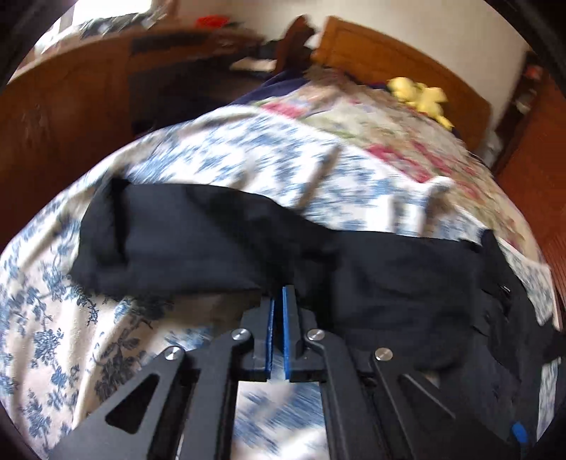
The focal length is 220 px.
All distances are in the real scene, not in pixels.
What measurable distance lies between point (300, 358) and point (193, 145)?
30.4cm

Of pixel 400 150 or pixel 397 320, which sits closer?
pixel 397 320

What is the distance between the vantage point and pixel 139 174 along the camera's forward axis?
0.721ft

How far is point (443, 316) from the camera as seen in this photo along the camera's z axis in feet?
0.499

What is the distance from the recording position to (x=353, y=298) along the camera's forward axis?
15.4cm

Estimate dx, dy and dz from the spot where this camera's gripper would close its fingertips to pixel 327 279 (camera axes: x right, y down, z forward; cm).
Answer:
(3.4, -0.2, 2.9)

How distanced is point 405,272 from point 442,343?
81 mm

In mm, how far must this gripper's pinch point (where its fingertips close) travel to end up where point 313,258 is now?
43

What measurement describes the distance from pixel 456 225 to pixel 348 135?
0.315 m

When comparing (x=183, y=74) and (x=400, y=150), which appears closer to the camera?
(x=400, y=150)

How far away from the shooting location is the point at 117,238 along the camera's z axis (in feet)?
0.412

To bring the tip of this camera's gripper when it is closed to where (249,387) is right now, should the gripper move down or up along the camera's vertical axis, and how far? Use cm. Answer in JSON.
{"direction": "down", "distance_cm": 6.7}

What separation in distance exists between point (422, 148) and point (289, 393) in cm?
85.0

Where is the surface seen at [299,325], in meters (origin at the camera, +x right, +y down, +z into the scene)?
(0.007, 0.036, 0.081)

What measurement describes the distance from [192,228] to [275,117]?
37.9cm

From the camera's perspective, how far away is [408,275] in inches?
6.75

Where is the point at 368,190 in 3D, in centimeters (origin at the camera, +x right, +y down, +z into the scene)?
(12.8, -6.7, 30.0)

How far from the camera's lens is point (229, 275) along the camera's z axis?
0.416 feet

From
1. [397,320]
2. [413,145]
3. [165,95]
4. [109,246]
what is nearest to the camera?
[109,246]

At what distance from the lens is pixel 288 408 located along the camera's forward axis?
0.112 meters

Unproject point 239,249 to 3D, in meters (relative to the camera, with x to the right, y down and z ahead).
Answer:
(-0.027, 0.009, 0.135)

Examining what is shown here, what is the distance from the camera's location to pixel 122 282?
0.118 metres

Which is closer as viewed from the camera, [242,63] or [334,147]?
[334,147]

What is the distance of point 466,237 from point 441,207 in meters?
0.083

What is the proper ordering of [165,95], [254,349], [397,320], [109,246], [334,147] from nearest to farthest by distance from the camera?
[254,349]
[109,246]
[397,320]
[334,147]
[165,95]

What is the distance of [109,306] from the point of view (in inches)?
4.65

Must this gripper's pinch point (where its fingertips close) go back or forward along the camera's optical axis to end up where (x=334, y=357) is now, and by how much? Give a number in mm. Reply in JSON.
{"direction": "back", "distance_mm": 69}
